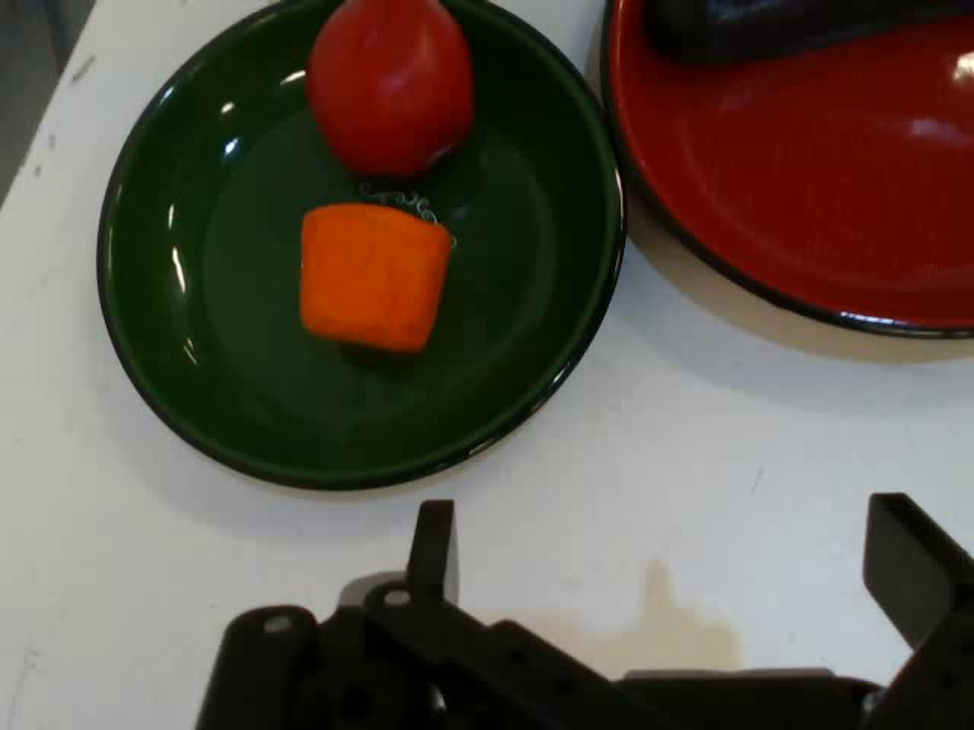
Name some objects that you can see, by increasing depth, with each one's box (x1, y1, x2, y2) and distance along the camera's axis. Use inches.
1. orange carrot piece: [300, 204, 450, 353]; 13.7 in
2. red tomato: [306, 0, 475, 176]; 14.3 in
3. red plate: [603, 0, 974, 336]; 15.3 in
4. green plate: [97, 0, 624, 488]; 16.8 in

